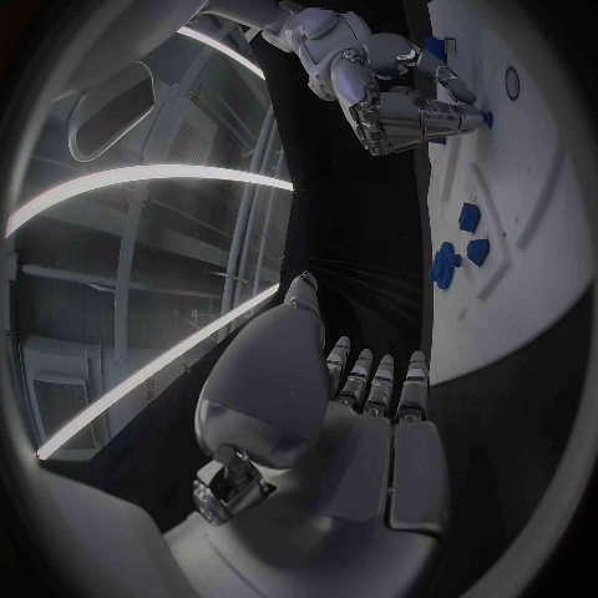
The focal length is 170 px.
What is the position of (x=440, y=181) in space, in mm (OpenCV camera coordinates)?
(201, -138, 177)

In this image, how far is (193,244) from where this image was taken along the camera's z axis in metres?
1.877

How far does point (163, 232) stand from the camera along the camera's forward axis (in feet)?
5.039

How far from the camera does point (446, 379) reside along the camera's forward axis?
14.7 cm

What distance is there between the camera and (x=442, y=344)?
0.574 ft

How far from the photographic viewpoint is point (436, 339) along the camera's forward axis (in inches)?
7.89

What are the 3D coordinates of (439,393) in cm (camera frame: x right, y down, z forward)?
(17.8, 9.7, 16.7)

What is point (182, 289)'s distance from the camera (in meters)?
1.901

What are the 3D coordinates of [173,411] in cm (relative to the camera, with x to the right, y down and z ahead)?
(-68.1, 47.8, 68.9)

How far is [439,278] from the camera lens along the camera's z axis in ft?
0.611

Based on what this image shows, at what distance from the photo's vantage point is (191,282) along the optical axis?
6.492ft

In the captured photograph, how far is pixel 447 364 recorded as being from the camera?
0.150m
